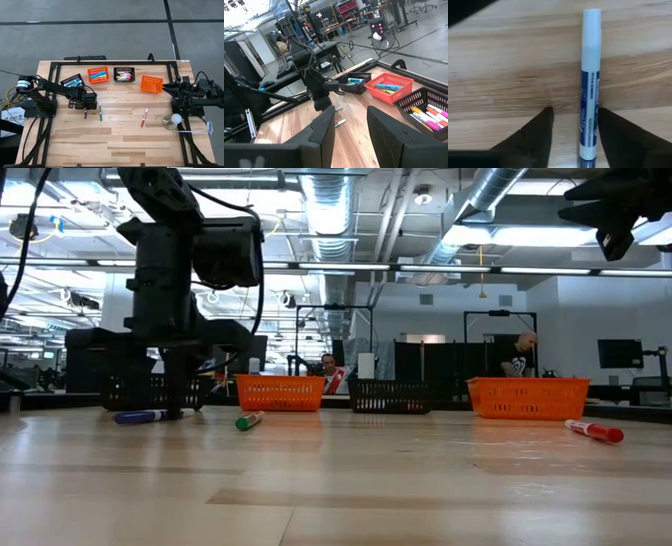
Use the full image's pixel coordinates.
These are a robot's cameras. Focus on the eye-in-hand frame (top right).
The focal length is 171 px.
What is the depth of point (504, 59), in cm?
9.1
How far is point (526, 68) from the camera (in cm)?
9.3
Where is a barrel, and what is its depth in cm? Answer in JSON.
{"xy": [587, 122], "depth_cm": 9.8}
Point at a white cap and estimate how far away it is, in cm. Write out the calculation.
Location: (591, 43)
Endpoints: (591, 9), (591, 71)
Apparent size = 71 - 9 = 62 px
Actual size ~ 3.0 cm
Distance = focal length * actual size / apparent size = 171 * 3.0 / 62 = 8.3 cm
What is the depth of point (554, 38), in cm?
8.7
